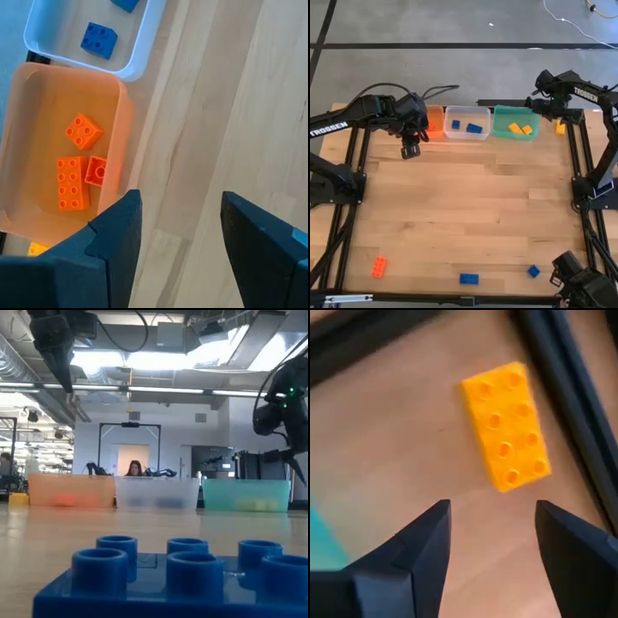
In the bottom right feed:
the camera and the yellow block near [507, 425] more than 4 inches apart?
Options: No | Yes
Yes
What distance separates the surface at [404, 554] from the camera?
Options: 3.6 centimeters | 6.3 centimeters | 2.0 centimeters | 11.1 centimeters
6.3 centimeters
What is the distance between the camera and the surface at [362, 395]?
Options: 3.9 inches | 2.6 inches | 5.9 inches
5.9 inches
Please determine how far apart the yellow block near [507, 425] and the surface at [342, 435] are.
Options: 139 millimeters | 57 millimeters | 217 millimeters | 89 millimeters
89 millimeters
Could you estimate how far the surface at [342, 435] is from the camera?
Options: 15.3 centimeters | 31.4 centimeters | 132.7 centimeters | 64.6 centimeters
15.3 centimeters
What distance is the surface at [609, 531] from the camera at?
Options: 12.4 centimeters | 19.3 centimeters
19.3 centimeters
